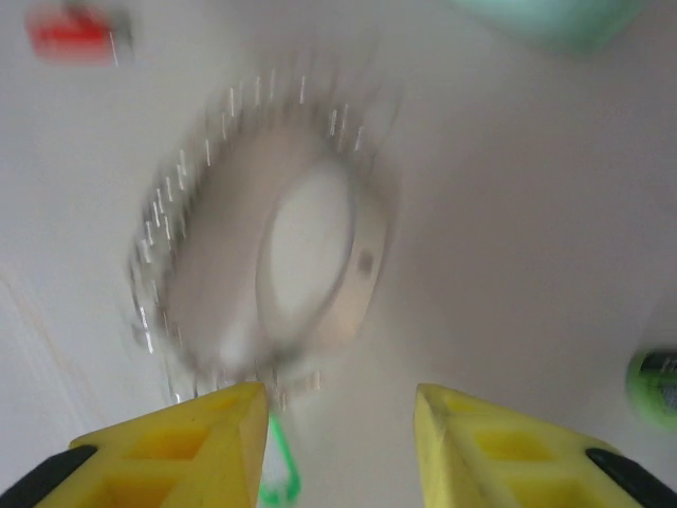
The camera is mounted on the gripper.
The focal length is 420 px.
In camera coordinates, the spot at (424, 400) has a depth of 8.4 cm.
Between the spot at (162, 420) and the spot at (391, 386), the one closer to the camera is the spot at (162, 420).
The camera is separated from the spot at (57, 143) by 23.9 cm.
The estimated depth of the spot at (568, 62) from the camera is 32.1 cm.
